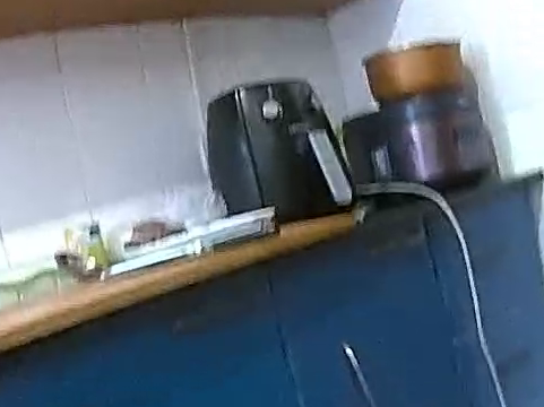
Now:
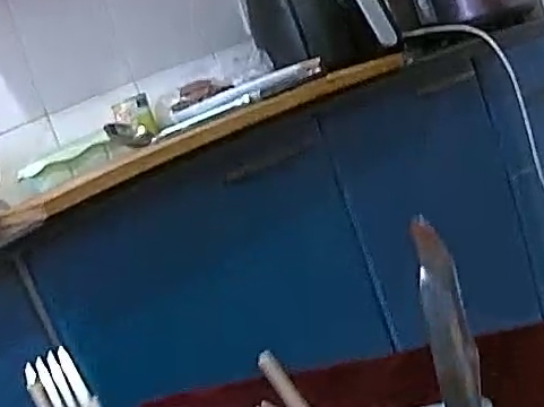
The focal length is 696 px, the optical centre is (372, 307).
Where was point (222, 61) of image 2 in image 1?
[178, 200]
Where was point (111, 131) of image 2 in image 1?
[62, 261]
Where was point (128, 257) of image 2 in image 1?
[69, 399]
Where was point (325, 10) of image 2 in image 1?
[283, 161]
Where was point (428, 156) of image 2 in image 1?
[373, 318]
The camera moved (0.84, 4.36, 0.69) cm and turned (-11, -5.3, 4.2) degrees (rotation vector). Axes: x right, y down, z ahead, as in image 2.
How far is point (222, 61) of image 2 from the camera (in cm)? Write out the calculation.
Match in image 1: (178, 200)
Lens distortion: too large to triangulate
Depth ≈ 141.8 cm
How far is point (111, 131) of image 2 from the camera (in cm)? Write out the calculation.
Match in image 1: (62, 261)
Lens distortion: too large to triangulate
Depth ≈ 107.7 cm
